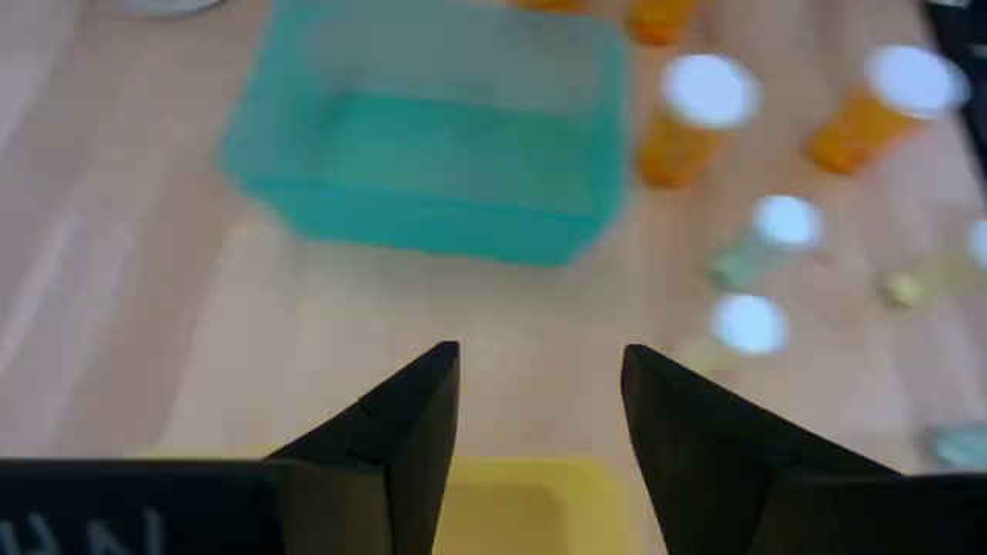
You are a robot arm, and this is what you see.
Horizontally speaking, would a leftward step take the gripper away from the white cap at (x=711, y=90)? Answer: yes
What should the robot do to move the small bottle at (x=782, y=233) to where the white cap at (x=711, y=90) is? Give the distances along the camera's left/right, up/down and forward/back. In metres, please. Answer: 0.022 m left, 0.077 m up and 0.026 m forward
